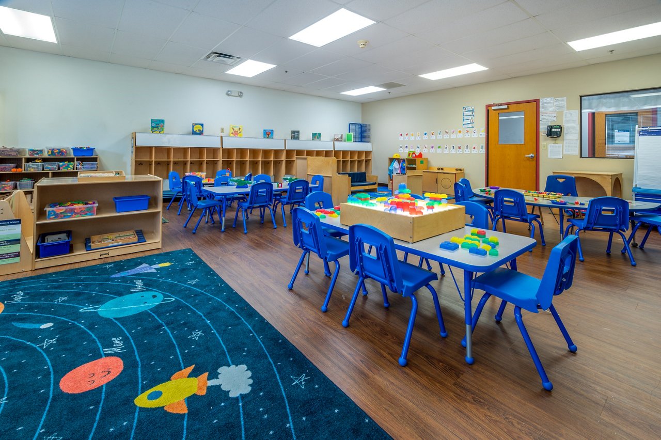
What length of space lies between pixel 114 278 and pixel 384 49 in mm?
5114

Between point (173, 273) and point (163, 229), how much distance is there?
2.23 metres

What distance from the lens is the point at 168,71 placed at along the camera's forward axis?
7.30m

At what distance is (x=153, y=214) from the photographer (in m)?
4.51

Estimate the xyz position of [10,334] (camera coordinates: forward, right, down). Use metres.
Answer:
(2.22, -2.15, 0.77)

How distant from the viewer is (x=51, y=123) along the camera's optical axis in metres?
6.24

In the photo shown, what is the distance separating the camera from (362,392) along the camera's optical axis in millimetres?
1712

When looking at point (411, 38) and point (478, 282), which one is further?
point (411, 38)

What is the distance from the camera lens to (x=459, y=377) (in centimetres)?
183

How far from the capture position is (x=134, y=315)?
250cm

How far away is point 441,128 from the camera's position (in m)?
8.89

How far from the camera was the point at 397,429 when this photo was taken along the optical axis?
58.1 inches

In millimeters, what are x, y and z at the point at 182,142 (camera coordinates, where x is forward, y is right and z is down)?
(7254, -3247, -1694)

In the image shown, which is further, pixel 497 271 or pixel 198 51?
pixel 198 51

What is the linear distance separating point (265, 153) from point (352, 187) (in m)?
2.57

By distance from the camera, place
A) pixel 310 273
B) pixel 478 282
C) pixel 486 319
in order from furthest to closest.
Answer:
pixel 310 273, pixel 486 319, pixel 478 282

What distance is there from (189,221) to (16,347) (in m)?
3.95

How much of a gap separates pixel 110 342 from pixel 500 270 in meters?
2.62

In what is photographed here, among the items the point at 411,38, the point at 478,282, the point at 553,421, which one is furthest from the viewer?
the point at 411,38

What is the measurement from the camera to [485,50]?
556 cm

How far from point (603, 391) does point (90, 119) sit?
8.44 meters

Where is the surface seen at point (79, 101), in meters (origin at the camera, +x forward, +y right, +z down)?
(6.48, -4.92, -2.32)

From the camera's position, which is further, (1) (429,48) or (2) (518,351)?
(1) (429,48)
